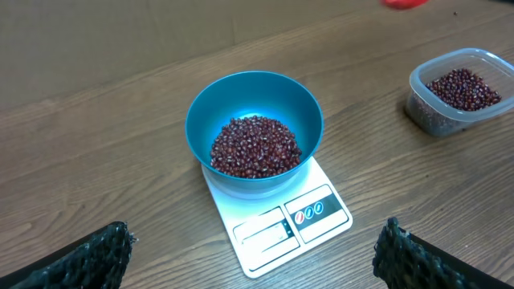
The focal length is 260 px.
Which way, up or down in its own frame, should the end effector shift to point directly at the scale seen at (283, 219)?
down

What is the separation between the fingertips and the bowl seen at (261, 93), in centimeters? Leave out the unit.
30.6

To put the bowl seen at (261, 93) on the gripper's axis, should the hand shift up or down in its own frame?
down

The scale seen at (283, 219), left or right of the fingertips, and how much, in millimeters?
right: 32

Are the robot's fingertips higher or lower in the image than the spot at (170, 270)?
higher

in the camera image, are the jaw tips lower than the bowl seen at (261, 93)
yes

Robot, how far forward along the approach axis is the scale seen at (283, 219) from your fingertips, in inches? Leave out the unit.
7.3

